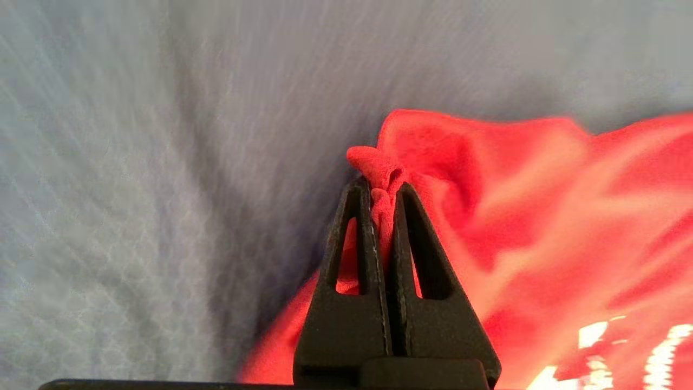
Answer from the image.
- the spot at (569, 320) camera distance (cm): 16.5
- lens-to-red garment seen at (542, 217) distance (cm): 14.7
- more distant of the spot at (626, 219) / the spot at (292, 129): spot at (626, 219)
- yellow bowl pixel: no yellow bowl in this image
